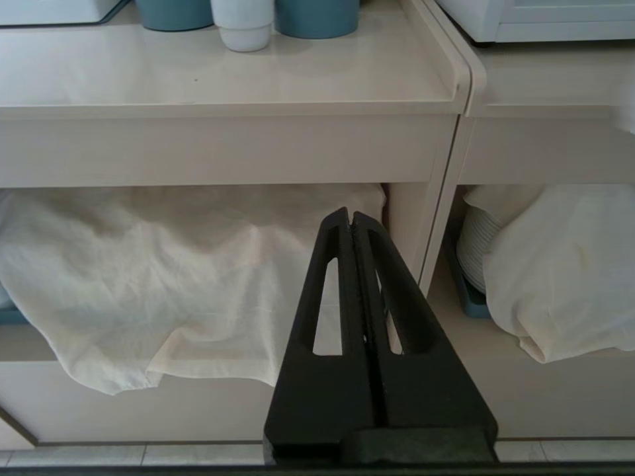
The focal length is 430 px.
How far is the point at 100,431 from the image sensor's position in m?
0.973

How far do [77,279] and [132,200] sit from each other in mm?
169

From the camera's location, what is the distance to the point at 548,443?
1.038 metres

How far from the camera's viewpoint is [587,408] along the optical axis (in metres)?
0.923

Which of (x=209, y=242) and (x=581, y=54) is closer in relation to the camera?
(x=581, y=54)

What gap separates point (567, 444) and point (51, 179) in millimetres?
1207

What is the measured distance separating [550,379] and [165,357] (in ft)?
2.380

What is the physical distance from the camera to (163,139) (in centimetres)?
45.6

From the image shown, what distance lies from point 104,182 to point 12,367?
525mm

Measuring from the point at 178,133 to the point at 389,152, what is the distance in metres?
0.227

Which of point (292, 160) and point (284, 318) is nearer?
point (292, 160)

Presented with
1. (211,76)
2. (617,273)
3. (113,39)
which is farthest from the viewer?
(617,273)

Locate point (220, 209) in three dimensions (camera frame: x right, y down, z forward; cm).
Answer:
(-16.9, -5.1, 75.1)

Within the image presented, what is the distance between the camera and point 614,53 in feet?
1.724

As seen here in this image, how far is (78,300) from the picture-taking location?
30.02 inches

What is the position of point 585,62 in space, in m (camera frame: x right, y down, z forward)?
(0.313, -0.206, 0.506)

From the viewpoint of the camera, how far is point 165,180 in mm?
495

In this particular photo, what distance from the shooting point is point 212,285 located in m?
0.739

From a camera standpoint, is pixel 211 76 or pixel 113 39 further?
pixel 113 39

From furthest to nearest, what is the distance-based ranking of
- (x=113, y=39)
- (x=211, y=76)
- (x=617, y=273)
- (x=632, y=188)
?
(x=617, y=273) → (x=632, y=188) → (x=113, y=39) → (x=211, y=76)

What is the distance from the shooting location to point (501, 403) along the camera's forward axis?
0.893 meters

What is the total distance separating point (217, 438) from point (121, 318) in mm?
414

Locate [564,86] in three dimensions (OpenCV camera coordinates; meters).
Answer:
(0.264, -0.162, 0.462)
